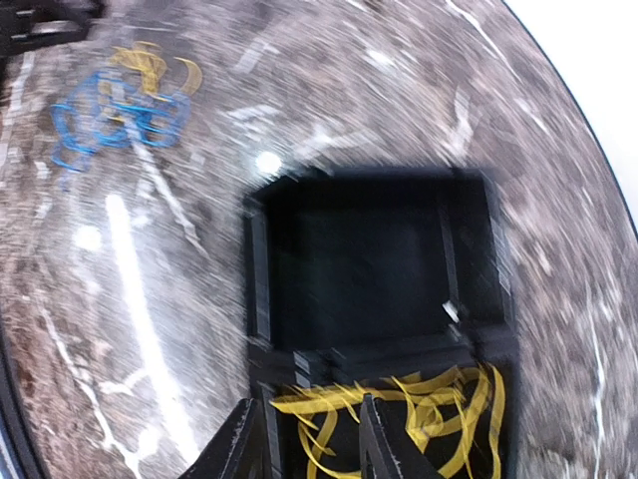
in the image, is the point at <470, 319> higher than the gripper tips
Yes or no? yes
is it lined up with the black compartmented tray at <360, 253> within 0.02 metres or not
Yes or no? no
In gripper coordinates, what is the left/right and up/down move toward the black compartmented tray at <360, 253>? right 0.039 metres / down 0.039 metres
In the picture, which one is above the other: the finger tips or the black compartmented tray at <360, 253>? the black compartmented tray at <360, 253>
